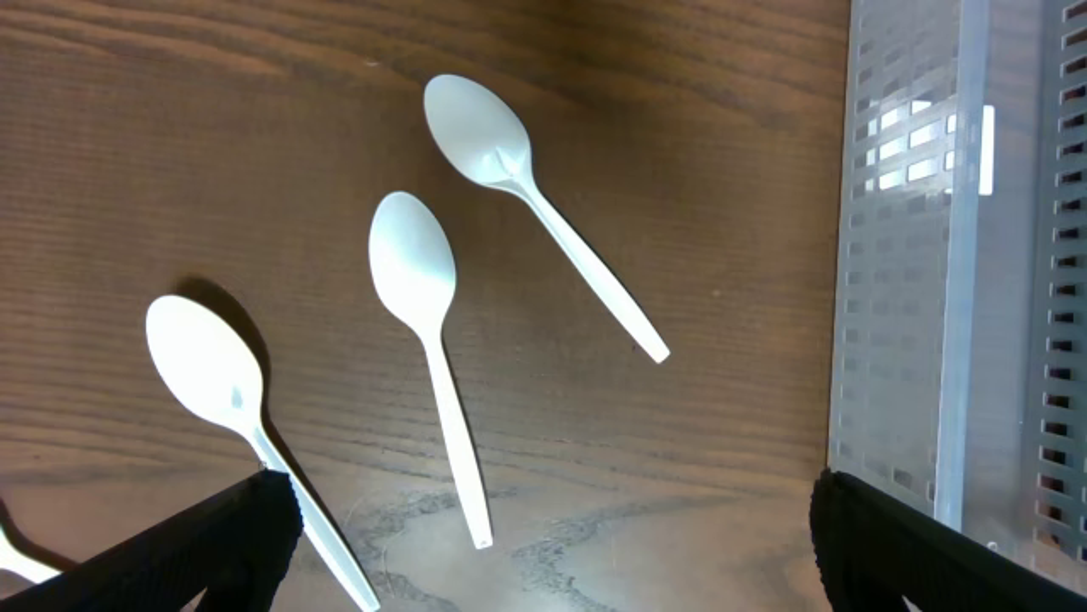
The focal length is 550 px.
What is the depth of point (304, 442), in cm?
25.1
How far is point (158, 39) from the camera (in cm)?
24.2
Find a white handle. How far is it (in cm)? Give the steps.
Pixel: (450, 415)
Opposite edges: (431, 341), (485, 546)
Span in pixels = √((485 − 431)² + (546 − 341)²) = 212 px
Actual span ≈ 10.0 cm
Depth = focal length × actual span / span in pixels = 550 × 10.0 / 212 = 25.9 cm
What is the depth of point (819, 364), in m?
0.271
